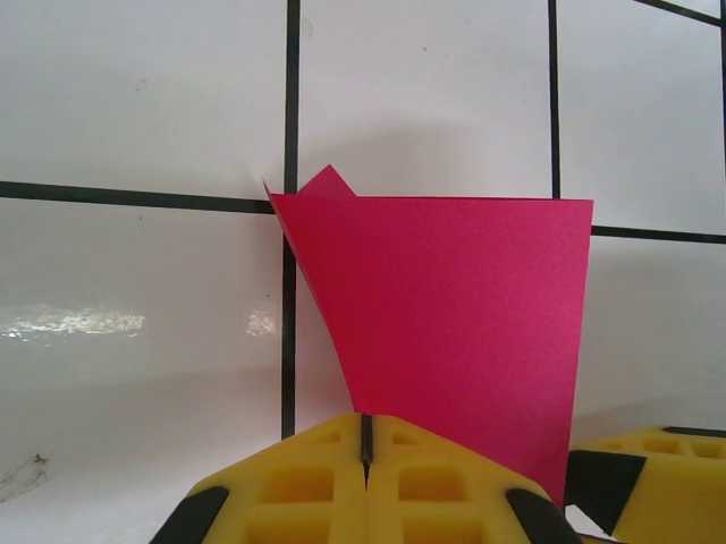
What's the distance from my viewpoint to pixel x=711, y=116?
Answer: Depth: 200 millimetres.
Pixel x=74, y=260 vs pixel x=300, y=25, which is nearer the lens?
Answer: Pixel x=74, y=260 is closer to the camera.
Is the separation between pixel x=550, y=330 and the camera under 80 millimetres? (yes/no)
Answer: no
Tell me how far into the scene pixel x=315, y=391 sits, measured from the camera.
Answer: Its depth is about 133 millimetres.
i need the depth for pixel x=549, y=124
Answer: Looks like 167 millimetres.
